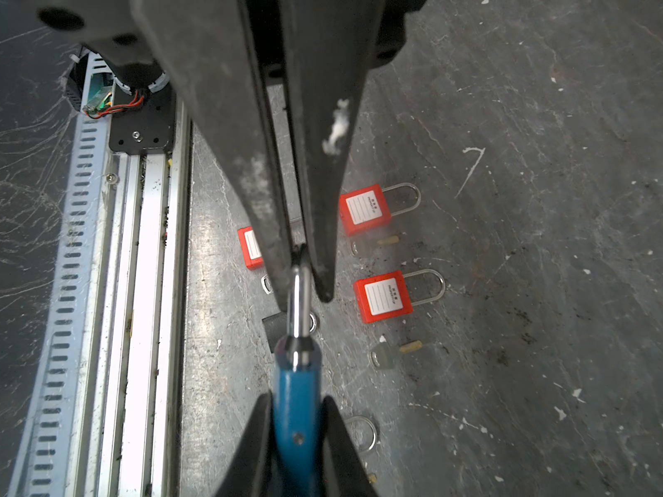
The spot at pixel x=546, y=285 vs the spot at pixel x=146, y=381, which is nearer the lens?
Should be the spot at pixel x=146, y=381.
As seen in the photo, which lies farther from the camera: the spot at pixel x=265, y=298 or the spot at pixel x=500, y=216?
It would be the spot at pixel x=500, y=216.
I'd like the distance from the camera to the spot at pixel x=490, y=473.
It's roughly 26.8 cm from the lens.
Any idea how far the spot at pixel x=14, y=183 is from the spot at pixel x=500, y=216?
Somewhere around 53.8 cm.
